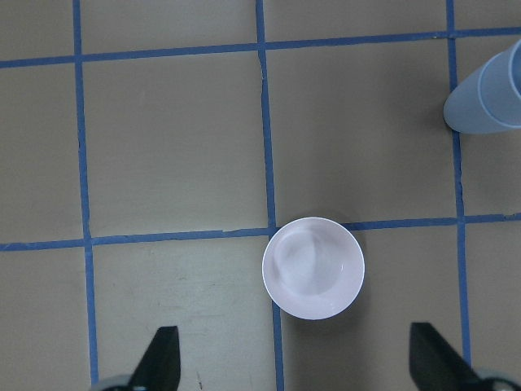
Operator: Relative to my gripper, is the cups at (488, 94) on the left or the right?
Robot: Right.
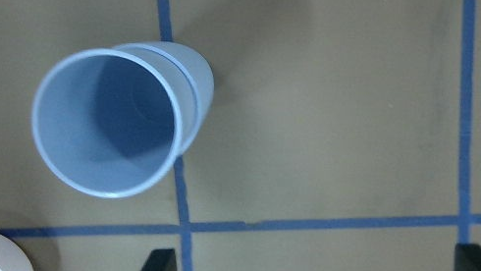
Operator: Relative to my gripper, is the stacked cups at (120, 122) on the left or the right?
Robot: Left.
